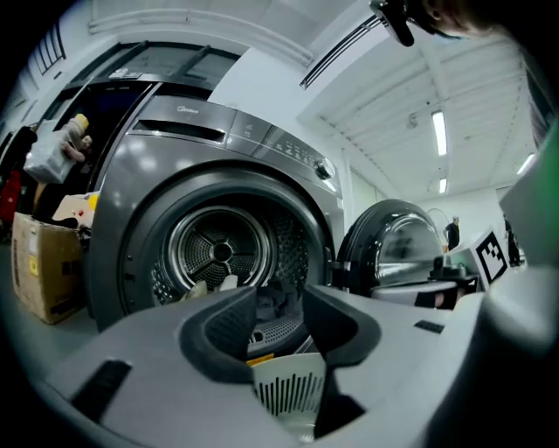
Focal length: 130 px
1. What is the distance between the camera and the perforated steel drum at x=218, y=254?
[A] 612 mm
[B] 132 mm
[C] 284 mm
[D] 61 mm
A
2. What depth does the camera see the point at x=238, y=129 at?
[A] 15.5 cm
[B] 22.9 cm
B
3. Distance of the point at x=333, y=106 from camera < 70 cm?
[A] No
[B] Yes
A
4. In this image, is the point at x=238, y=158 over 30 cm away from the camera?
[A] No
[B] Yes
A
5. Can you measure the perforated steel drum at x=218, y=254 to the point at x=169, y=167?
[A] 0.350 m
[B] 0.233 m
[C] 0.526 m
C
